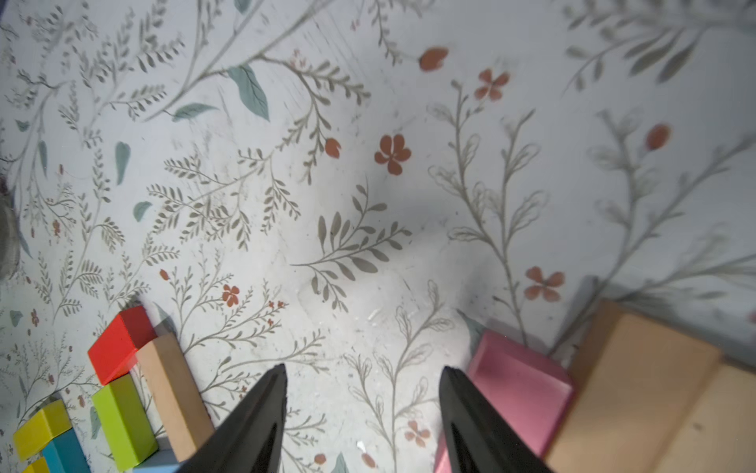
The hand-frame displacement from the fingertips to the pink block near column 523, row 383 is 5.6 cm right, 0.1 cm down and 0.1 cm forward.
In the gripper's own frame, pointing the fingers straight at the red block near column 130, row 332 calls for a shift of 16.8 cm left and 5.4 cm down.
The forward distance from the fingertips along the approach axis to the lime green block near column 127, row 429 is 5.1 cm.
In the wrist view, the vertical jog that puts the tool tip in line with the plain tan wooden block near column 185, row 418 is 8.9 cm down.
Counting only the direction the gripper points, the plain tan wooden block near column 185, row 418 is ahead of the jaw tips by 3.9 cm.
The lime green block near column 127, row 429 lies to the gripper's left.
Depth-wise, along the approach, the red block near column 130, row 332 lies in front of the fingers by 7.3 cm.
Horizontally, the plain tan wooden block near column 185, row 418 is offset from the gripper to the left.
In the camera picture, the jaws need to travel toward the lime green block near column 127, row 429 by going down.
